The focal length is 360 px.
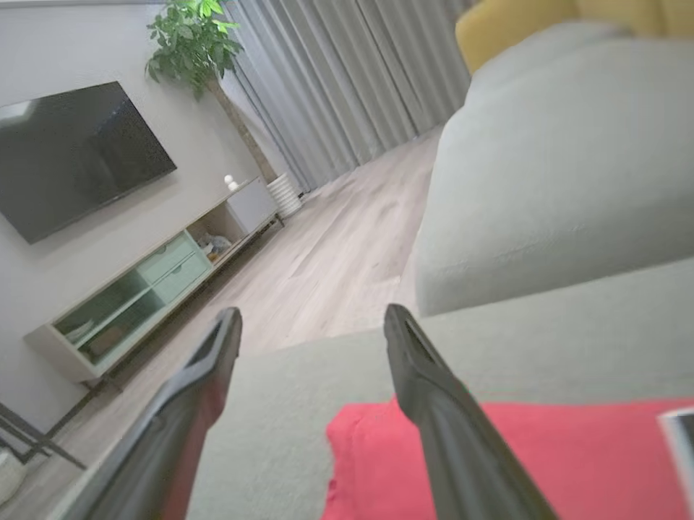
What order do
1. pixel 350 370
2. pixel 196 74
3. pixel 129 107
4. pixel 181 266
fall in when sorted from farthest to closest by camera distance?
pixel 196 74
pixel 129 107
pixel 181 266
pixel 350 370

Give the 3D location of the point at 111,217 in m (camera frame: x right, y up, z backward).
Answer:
(-1.502, 0.276, -2.148)

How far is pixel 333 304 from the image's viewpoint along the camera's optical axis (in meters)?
1.339

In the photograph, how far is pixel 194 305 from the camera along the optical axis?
2.411 meters

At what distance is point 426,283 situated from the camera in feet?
1.658

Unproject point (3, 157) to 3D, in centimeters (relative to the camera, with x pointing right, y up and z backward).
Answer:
(-179.2, 54.7, -168.2)

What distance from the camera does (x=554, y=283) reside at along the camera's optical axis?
419 mm

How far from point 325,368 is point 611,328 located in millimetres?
223

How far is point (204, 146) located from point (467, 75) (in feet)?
7.439

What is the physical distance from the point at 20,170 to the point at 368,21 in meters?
2.808

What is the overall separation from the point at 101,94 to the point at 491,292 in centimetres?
282.6

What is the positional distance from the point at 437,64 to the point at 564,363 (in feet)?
11.297

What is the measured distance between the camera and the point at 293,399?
1.027 feet

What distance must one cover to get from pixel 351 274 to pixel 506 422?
1.348m

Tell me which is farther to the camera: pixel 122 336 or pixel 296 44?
pixel 296 44

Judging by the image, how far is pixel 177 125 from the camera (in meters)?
2.848

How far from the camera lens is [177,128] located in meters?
2.838

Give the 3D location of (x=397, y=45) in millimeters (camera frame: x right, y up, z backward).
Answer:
(411, 1801, -3173)

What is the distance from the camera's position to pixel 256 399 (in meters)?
0.346

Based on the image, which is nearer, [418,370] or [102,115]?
[418,370]

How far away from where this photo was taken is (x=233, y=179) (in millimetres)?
3025

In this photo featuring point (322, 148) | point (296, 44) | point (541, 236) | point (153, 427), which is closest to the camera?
point (153, 427)

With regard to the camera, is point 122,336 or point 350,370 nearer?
point 350,370
